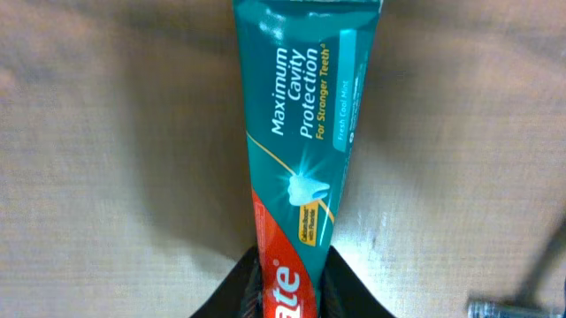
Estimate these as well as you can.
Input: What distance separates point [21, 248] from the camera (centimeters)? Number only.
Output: 9.2
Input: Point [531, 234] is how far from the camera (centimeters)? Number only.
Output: 9.7
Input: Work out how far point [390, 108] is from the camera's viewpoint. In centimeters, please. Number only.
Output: 8.0
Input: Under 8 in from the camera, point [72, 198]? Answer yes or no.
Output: Yes.
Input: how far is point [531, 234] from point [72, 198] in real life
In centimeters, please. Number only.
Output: 15.0
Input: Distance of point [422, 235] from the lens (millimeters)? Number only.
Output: 96
